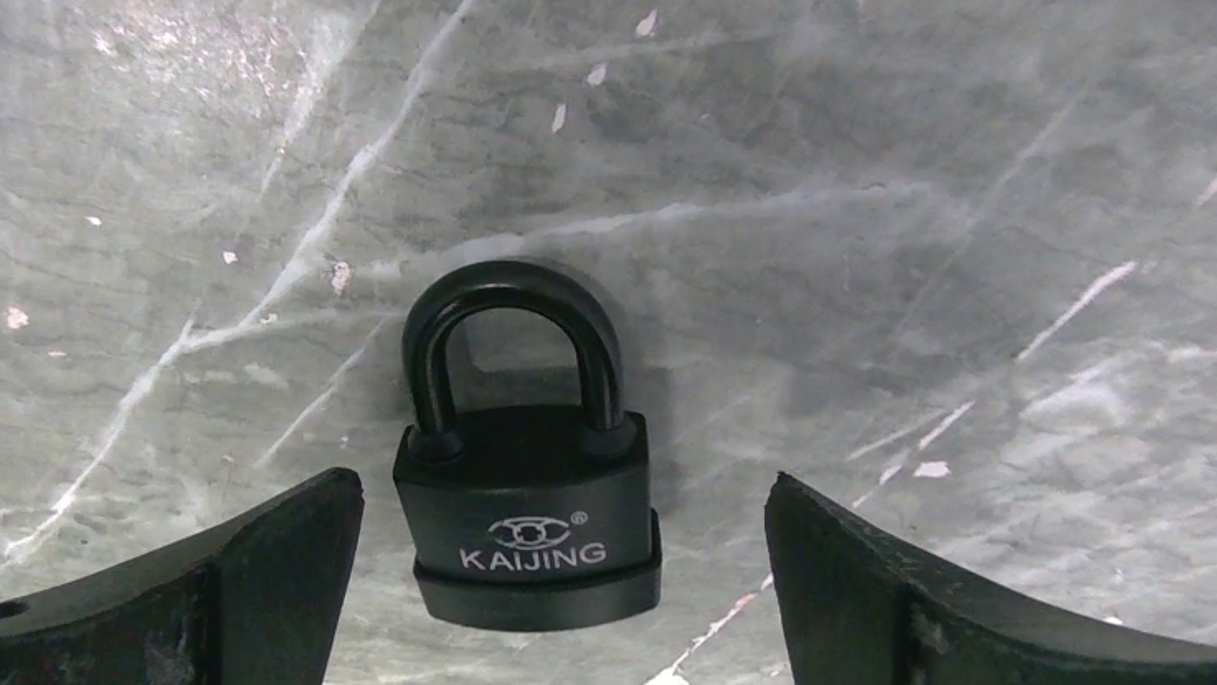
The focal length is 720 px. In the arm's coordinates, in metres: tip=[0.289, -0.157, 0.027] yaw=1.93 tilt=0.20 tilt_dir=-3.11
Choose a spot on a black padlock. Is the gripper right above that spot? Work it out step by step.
Black padlock: pixel (522, 479)
Where the gripper would land: (561, 484)
Offset right in the image ≈ -0.008 m
Offset up in the image ≈ 0.007 m
Image right, in the arm's axes = (cos(yaw), sin(yaw)) = (cos(1.93), sin(1.93)) = (-0.352, 0.936)
Image up, in the arm's axes = (-sin(yaw), cos(yaw)) = (-0.936, -0.352)
Move = offset right * image right + offset up * image up = -0.008 * (-0.352, 0.936) + 0.007 * (-0.936, -0.352) = (-0.004, -0.010) m
Target = tip + move = (0.289, -0.157) + (-0.004, -0.010) = (0.285, -0.167) m
Length of the move = sqrt((-0.004)^2 + (-0.010)^2) = 0.011 m
Lined up (within 0.02 m)? 0.011 < 0.02, so yes
